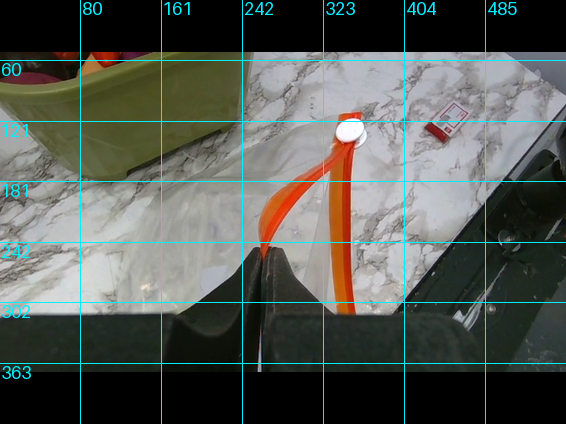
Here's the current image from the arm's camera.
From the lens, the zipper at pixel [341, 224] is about 8 inches away.
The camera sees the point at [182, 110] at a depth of 14 inches.
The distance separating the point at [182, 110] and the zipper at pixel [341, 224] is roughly 9 inches.
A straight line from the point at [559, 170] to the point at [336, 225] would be 15 inches long.
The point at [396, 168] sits 18 inches from the camera.
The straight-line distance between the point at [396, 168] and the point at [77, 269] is 16 inches.
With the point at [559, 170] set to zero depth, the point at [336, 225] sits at -8 inches.
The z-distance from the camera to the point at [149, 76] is 11 inches.
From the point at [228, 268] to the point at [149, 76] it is 8 inches.
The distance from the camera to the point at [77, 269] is 14 inches.
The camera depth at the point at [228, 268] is 15 inches.
